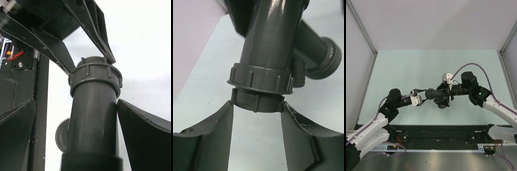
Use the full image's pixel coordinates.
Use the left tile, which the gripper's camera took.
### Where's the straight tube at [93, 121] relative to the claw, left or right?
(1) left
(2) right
2

